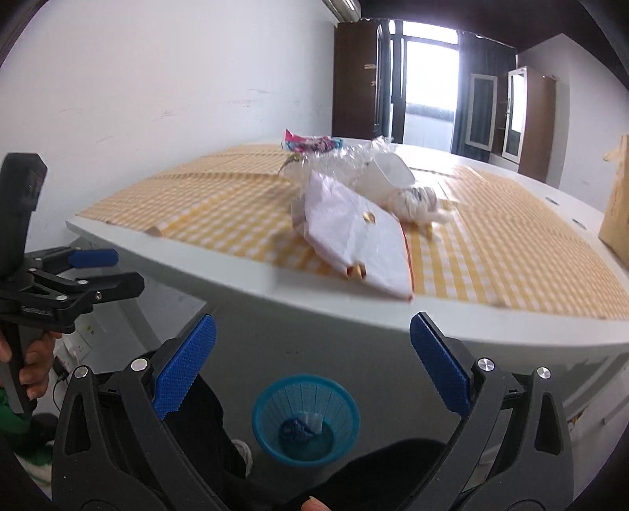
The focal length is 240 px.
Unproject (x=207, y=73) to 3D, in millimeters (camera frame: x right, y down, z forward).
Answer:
(-423, -710, 705)

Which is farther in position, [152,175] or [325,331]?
[152,175]

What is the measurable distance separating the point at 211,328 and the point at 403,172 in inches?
12.28

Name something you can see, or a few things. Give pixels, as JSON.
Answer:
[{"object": "brown bag", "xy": [617, 204]}]

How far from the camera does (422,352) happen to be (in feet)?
0.304

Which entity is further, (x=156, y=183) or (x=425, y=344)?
(x=156, y=183)

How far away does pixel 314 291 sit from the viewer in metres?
0.191

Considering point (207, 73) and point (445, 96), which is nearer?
point (207, 73)

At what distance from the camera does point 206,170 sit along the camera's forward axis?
56.3 centimetres

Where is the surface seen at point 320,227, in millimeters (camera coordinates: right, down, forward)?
(6, -18, 192)

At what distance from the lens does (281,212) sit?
32.0 cm

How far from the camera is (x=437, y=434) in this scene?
584mm

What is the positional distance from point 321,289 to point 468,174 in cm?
72.0

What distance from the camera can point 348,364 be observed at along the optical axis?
0.891 m

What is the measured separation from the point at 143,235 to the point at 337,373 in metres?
0.842

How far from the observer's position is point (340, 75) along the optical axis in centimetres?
200.2

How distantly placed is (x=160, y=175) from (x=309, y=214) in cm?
61.0

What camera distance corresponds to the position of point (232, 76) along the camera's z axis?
840 mm
